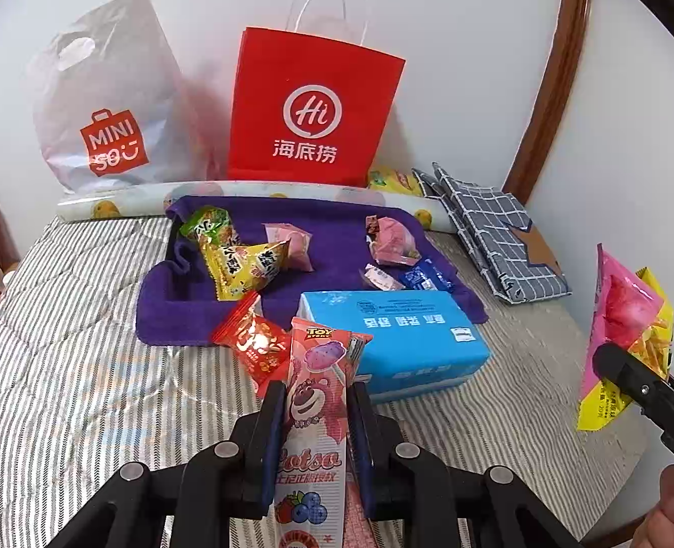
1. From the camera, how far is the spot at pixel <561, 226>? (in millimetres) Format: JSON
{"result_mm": 615}
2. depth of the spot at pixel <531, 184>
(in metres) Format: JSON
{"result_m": 0.691}
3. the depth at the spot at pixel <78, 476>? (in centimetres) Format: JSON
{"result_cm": 12.4}
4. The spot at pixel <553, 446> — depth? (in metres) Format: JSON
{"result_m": 0.243}
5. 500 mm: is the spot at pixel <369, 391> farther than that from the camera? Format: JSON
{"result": false}
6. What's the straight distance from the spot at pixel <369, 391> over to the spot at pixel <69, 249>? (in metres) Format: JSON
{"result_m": 0.399}
